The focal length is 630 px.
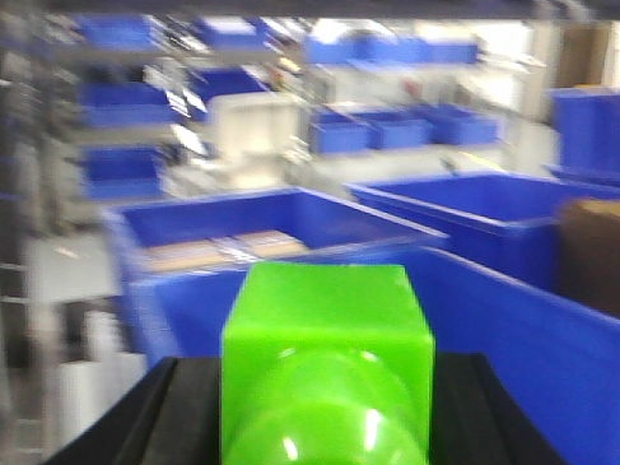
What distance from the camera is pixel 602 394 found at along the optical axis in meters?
0.48

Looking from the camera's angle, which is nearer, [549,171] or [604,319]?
[604,319]

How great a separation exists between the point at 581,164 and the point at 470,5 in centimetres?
37.9

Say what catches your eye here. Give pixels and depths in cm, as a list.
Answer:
- bright green block (326, 361): 9.3 cm
- blue bin (555, 361): 52.7 cm

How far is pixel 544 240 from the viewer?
80.1cm

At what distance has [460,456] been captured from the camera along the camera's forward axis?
0.09 meters

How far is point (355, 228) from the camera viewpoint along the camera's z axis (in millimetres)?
927

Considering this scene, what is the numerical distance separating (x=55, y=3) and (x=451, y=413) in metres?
0.88

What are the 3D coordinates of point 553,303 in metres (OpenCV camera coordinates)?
(0.204, 0.060, 0.533)

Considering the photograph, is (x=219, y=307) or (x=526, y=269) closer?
(x=219, y=307)

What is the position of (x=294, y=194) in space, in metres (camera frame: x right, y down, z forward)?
(-0.027, -0.069, 1.127)

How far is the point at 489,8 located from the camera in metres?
1.23

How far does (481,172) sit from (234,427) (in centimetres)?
120.4

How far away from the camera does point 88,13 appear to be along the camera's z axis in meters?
0.88

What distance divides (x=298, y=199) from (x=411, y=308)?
1.01 m

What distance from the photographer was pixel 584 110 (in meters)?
1.22

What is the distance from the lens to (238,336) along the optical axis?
0.315ft

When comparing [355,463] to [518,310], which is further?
[518,310]
